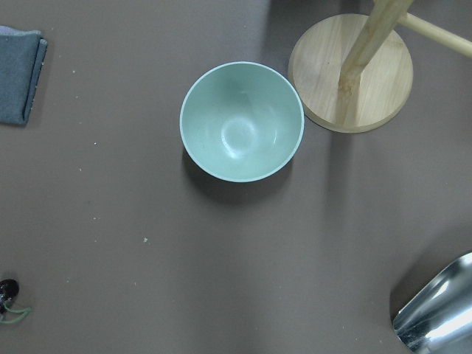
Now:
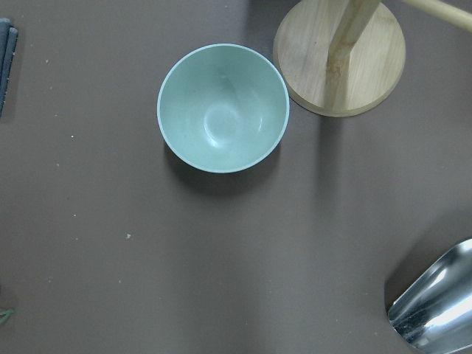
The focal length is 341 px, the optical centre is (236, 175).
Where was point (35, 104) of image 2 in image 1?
[61, 111]
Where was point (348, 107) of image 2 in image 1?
[358, 124]
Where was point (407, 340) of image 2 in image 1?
[411, 348]
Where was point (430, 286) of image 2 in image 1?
[433, 297]
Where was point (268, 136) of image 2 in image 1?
[283, 149]
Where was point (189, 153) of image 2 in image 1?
[207, 163]
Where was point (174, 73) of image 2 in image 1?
[196, 87]
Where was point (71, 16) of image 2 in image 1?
[99, 30]
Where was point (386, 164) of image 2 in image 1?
[393, 179]
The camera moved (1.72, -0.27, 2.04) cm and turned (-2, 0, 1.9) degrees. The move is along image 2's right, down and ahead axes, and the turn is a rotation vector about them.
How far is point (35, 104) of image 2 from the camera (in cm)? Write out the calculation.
Same point in image 1: (61, 111)
Lens distortion: small
With the camera's turn undone = (61, 111) rotated by (2, 0, -1.9) degrees = (58, 104)
Shift in x = 58 - 35 = 23 px
Pixels from centre = 58 - 236 = -178 px
Depth = (focal length * move right - pixels from centre * move ahead) / shift = (341 * 1.72 - (-178) * 2.04) / 23 = (586.52 - (-363.12)) / 23 = 949.64 / 23 = 41.3 cm
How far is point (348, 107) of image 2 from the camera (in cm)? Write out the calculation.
Same point in image 1: (358, 124)
Lens distortion: small
With the camera's turn undone = (358, 124) rotated by (2, 0, -1.9) degrees = (357, 108)
Shift in x = 357 - 348 = 9 px, too small to triangulate
Depth by eye ~ 38.6 cm
